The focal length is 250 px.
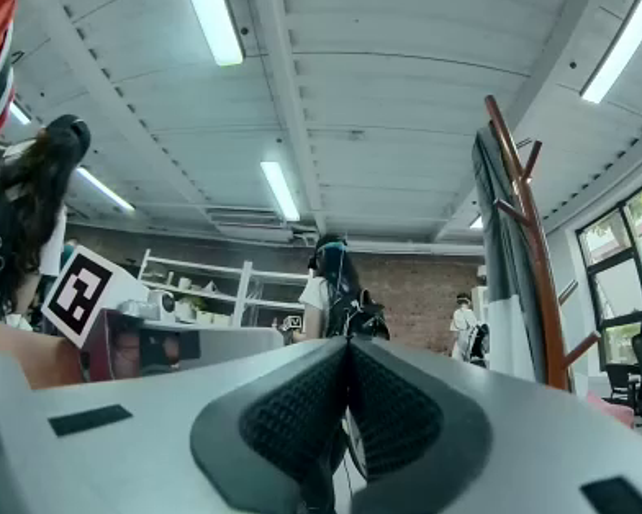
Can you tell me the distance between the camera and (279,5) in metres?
1.02

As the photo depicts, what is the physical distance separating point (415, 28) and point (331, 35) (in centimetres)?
56.7

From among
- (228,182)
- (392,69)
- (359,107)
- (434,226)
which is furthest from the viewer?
(434,226)

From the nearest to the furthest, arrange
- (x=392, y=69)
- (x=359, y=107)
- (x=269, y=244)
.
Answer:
1. (x=392, y=69)
2. (x=359, y=107)
3. (x=269, y=244)

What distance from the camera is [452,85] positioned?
143.1cm

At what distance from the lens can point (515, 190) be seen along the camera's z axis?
0.44 metres

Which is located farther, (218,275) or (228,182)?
(218,275)

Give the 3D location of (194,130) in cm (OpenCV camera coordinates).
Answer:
(-138.3, -127.4, 228.3)

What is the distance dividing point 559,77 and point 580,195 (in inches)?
94.05

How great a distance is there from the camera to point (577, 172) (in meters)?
1.94

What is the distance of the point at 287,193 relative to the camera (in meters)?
2.57

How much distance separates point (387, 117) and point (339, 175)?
3.254ft

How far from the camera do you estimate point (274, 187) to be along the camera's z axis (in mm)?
2490

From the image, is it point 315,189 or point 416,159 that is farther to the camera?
point 315,189

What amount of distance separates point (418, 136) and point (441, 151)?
0.33m

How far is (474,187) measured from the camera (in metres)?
2.37

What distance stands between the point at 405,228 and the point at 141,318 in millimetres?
3912

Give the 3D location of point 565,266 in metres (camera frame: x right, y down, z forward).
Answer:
(3.620, 0.321, 2.728)

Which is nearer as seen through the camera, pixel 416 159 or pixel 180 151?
pixel 416 159

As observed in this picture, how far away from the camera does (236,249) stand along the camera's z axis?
4263mm

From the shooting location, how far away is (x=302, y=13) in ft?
3.69

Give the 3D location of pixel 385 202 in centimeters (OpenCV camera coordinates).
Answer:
(85.2, -71.3, 313.2)

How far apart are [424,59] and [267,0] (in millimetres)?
1124
